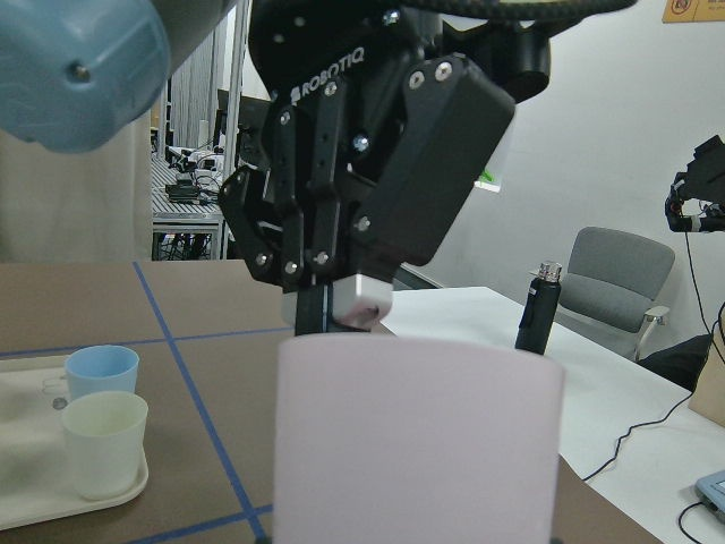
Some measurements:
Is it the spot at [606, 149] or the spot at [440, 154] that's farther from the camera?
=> The spot at [606, 149] is further away.
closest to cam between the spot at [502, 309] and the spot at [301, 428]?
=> Should be the spot at [301, 428].
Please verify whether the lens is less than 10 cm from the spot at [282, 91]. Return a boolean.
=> false
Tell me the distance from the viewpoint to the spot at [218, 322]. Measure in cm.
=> Close to 93.3 cm.
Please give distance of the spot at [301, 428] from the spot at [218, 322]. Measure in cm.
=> It comes to 84.1 cm.
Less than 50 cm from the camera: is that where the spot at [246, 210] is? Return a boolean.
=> true
